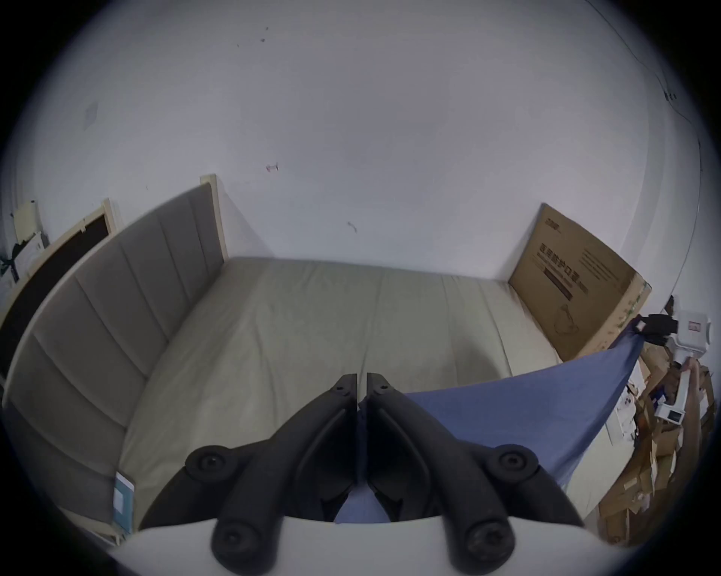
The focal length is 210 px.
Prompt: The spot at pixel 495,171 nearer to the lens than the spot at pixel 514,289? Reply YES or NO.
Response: YES

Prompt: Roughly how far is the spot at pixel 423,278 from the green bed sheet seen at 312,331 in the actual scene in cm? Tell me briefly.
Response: Around 55.3 cm.

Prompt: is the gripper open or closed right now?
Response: closed, or very nearly

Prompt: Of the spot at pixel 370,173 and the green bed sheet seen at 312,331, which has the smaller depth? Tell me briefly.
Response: The green bed sheet seen at 312,331, by the look of it.

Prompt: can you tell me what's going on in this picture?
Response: a wide-angle view from a black gripper over a bed against a white wall, with a blue cloth stretched out to another robot gripper on the right and a brown box standing on the bed.

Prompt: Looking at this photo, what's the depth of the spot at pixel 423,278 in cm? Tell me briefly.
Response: I'd say 92.7 cm.

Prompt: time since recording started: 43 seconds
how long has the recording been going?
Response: 43 seconds

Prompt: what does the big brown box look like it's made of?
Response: cardboard

